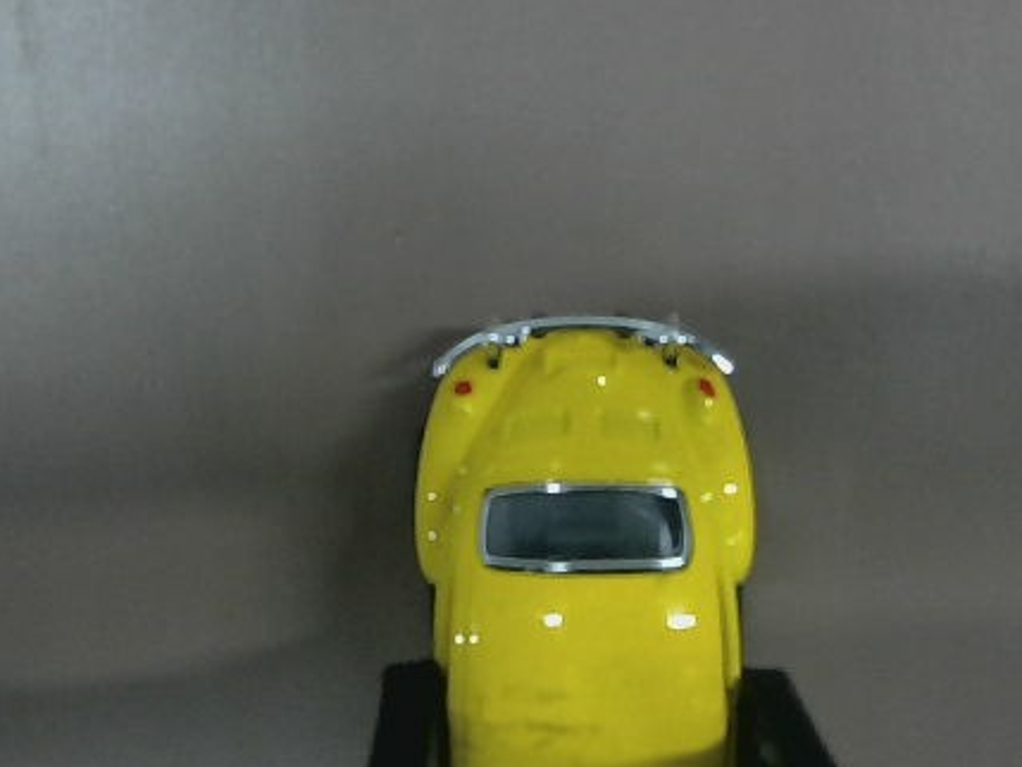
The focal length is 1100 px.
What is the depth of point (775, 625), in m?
0.172
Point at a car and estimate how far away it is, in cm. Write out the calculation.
Pixel: (582, 472)
Endpoints: (434, 612), (739, 612)
Apparent span = 739 - 434 = 305 px
True span ≈ 3.9 cm
Distance from the camera = focal length × true span / apparent span = 1100 × 3.9 / 305 = 14.1 cm
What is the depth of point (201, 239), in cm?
16.8
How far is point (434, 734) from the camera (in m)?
0.133
